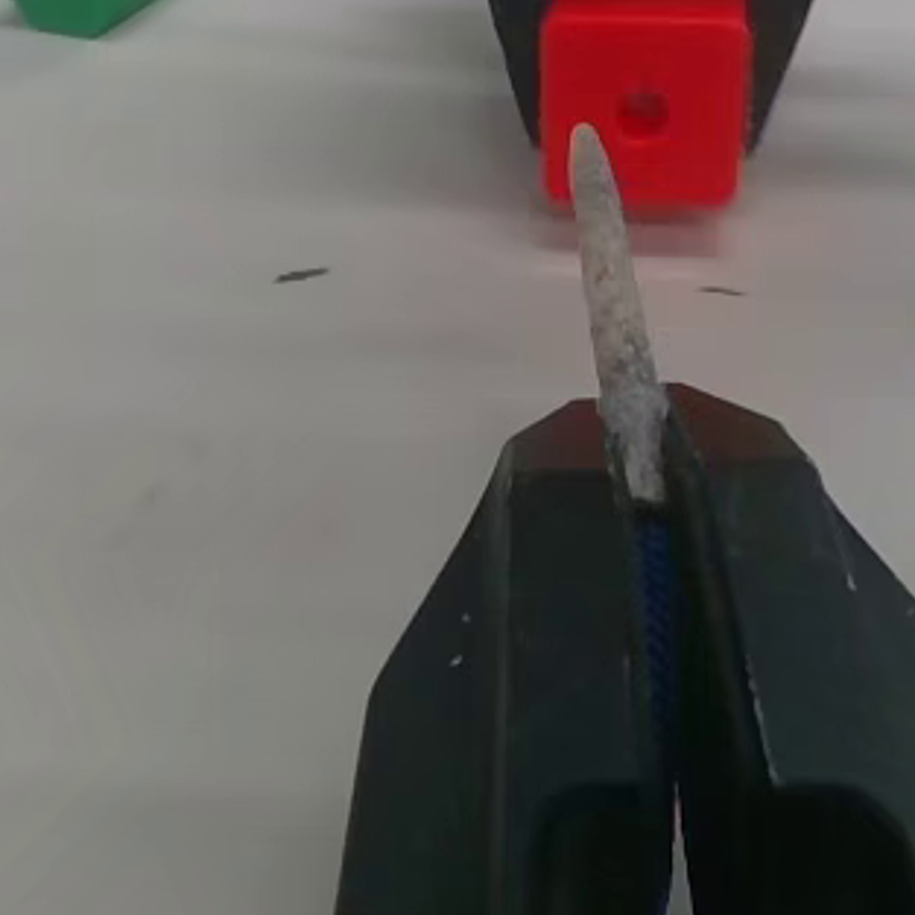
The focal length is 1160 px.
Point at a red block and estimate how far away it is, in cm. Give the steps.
Pixel: (647, 83)
Edges: (539, 89), (749, 89)
Size in pixels = 749 - 539 = 210 px
Actual size: about 3.0 cm
Depth = focal length * actual size / size in pixels = 1160 * 3.0 / 210 = 16.6 cm
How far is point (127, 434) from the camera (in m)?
0.15
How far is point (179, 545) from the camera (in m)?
0.14
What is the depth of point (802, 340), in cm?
16.1
